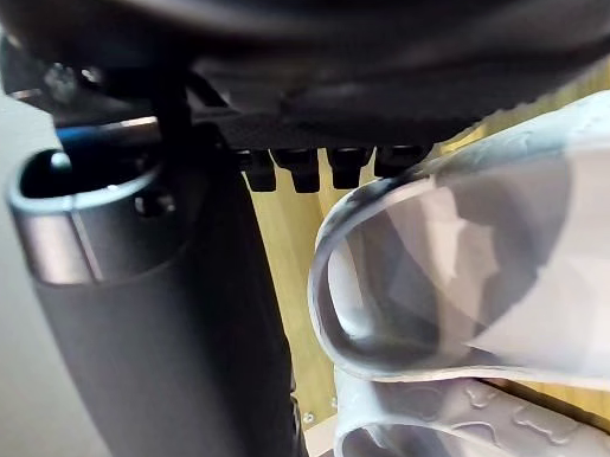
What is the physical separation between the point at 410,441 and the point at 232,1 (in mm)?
194

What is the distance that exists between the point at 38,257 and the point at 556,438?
0.160m

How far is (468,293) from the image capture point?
13.2 centimetres

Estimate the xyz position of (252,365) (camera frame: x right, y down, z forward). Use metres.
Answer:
(-0.010, 0.027, 0.068)

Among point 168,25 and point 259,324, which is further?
point 259,324

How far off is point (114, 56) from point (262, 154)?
0.159ft

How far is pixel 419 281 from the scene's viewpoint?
0.138 metres

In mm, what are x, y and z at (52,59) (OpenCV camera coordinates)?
(-35, -23, 50)

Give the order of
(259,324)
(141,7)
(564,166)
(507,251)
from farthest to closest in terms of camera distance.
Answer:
(507,251) > (564,166) > (259,324) > (141,7)

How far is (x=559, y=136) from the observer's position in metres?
0.095

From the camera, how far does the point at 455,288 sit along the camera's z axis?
13.4cm

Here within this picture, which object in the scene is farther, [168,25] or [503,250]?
[503,250]

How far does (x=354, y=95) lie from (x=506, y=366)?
121 mm

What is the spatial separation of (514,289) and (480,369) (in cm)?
3.6

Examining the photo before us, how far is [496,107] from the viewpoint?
0.059 metres

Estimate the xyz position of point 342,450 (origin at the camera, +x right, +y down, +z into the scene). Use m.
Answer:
(0.019, 0.109, 0.169)

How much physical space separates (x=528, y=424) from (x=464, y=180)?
0.327 feet

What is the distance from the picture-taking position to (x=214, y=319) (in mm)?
60

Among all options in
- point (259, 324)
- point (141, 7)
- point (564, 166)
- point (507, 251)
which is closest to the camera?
point (141, 7)

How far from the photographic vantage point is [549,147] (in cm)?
9.6

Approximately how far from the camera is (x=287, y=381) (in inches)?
3.31

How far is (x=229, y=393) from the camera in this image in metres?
0.063
